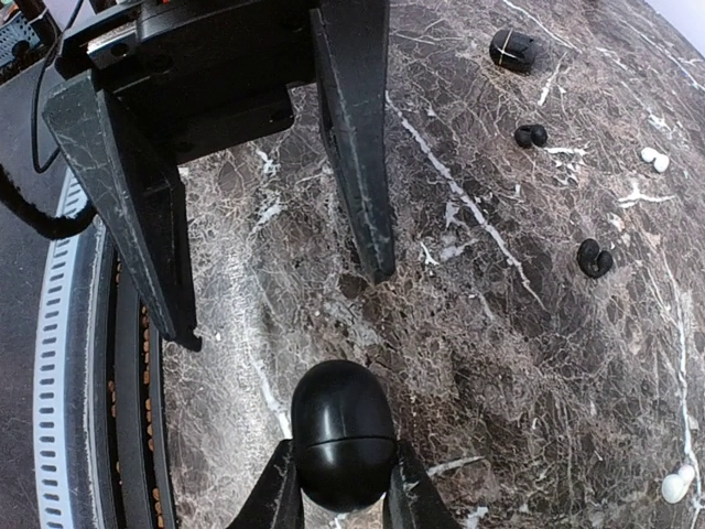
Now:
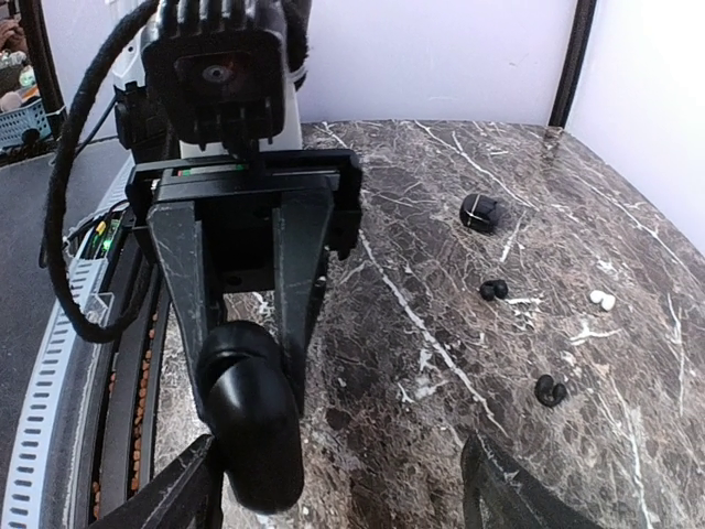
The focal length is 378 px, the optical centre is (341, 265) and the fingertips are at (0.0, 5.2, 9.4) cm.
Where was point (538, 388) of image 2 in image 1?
[580, 254]
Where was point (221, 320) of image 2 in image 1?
[177, 200]
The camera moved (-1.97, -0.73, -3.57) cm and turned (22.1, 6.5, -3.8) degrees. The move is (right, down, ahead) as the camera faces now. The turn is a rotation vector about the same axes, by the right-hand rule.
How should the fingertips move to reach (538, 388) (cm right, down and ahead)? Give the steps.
Match in image 1: (580, 254)
Lens distortion: too large to triangulate
Estimated depth ≈ 25.0 cm
Right of the camera ≈ 14.9 cm
Down from the camera ≈ 9.3 cm
Offset = (right, down, depth) - fingertips = (14.9, 9.3, 25.0) - (0.0, 5.2, 9.4) = (14.9, 4.1, 15.6) cm
Between the fingers? no
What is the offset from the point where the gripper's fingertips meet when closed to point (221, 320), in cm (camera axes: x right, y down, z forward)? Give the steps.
Match in image 1: (177, 200)
Lens distortion: small
With the camera's turn undone = (177, 200) rotated by (-22.1, -6.5, 3.8) degrees = (122, 335)
Parallax in x = 122 - 221 = -99 px
Pixels from centre = 122 - 341 = -219 px
Depth = (focal length * move right - pixels from centre * move ahead) / parallax = (378 * (-1.97) - (-219) * (-3.57)) / (-99) = (-744.66 - 781.83) / (-99) = -1526.49 / (-99) = 15.4 cm
Right of the camera ≈ -5.1 cm
Down from the camera ≈ 2.3 cm
Offset = (right, down, depth) - fingertips = (-5.1, 2.3, 15.4) - (0.0, 5.2, 9.4) = (-5.1, -2.9, 6.0) cm
Between the fingers? no
